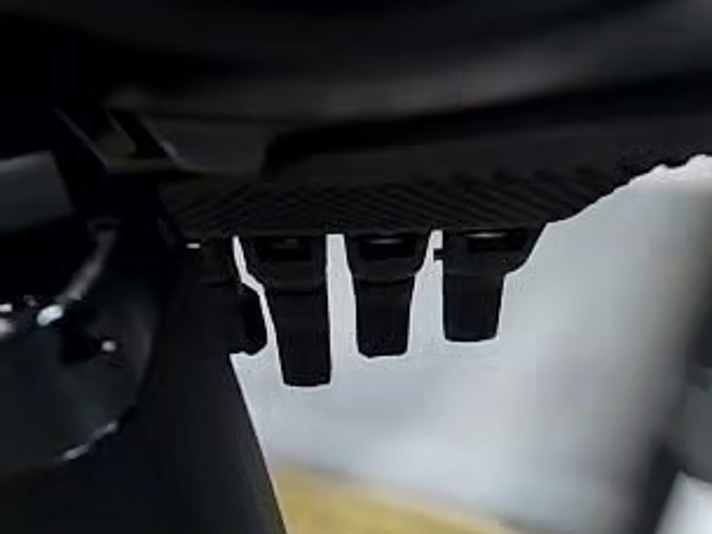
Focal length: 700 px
range to point column 209, row 471: 66 millimeters.
real distance point column 183, row 361 to point column 574, row 179: 39 millimeters.
depth reading for point column 574, row 179: 68 millimeters.
